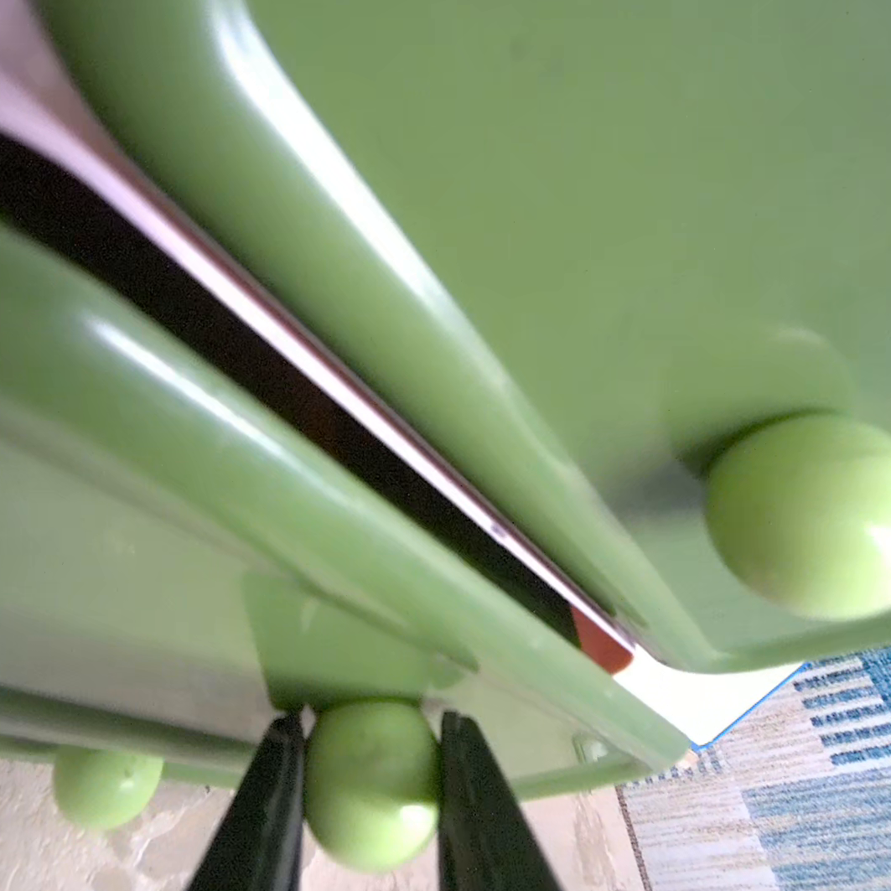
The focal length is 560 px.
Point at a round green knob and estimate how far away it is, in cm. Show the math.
Position in the image: (825, 512)
Edges: (792, 418), (859, 618)
Size in pixels = √((859 − 792)² + (618 − 418)²) = 211 px
Real size ≈ 2.2 cm
Depth = focal length × real size / size in pixels = 560 × 2.2 / 211 = 5.8 cm
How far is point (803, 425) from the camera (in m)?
0.060
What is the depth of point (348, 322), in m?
0.050
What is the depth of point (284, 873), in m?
0.065
